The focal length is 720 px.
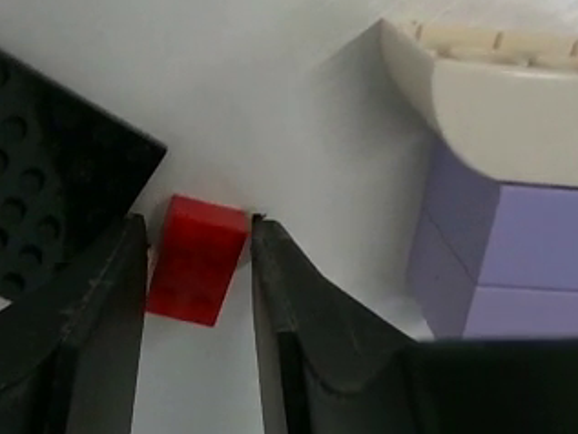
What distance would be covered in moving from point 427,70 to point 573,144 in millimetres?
27

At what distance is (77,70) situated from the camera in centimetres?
13.3

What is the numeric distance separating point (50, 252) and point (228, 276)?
0.124 ft

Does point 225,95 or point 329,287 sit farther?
point 225,95

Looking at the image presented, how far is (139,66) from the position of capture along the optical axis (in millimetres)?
134

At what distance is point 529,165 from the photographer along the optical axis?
11.9cm

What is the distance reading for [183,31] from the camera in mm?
133

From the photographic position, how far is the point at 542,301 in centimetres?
13.2

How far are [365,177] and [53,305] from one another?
7.6 cm

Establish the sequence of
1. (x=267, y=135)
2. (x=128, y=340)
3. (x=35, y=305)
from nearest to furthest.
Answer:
(x=35, y=305) → (x=128, y=340) → (x=267, y=135)

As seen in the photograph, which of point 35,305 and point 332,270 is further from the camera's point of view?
point 332,270

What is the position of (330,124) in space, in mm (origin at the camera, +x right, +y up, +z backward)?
(8, 19, -145)

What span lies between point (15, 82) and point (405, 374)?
0.115 meters

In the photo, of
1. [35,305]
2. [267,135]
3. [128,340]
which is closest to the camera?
[35,305]

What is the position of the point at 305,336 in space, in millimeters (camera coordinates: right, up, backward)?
(2, -14, -86)

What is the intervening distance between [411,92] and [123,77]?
2.15 inches

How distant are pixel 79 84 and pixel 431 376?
11.5 cm

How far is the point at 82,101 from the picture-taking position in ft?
0.439

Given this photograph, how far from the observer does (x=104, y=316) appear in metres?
0.099

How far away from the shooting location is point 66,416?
0.077 meters

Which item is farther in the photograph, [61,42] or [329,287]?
[61,42]

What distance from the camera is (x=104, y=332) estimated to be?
0.325 ft

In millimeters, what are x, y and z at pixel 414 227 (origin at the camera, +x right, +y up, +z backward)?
(27, -2, -158)
